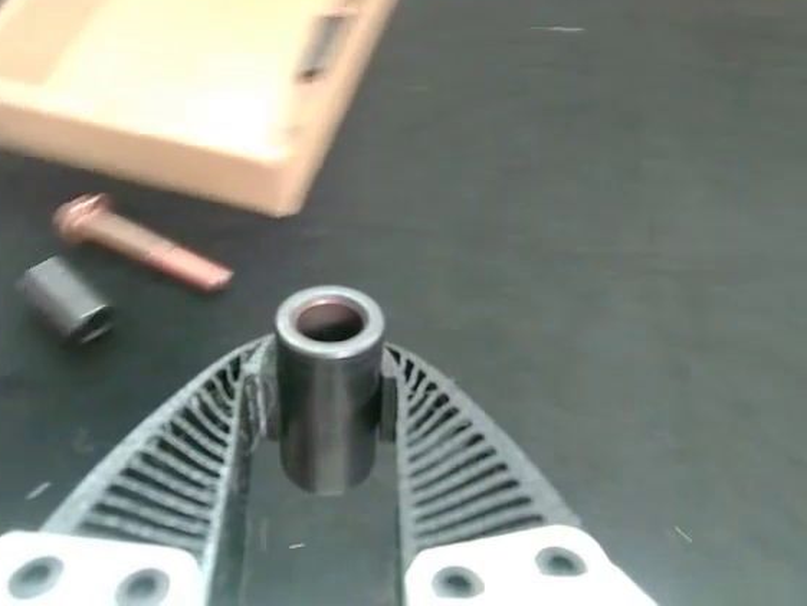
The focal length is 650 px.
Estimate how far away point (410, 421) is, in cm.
10.6
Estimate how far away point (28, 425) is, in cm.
24.5
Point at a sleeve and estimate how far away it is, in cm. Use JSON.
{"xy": [328, 392], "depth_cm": 11.1}
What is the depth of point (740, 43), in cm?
34.6
